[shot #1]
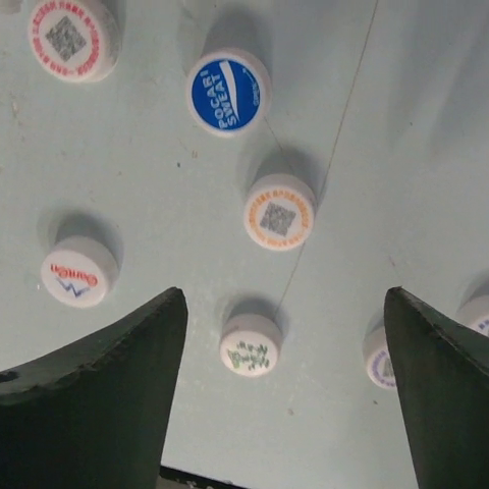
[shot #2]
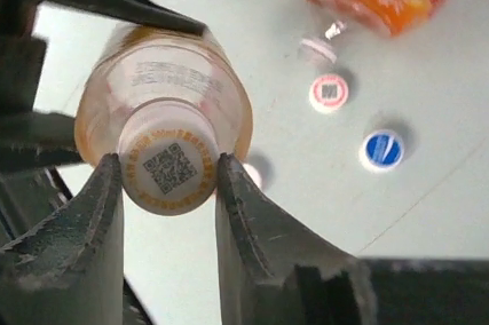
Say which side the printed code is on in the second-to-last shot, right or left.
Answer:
Left.
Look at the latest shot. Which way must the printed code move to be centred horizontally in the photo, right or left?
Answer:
Right.
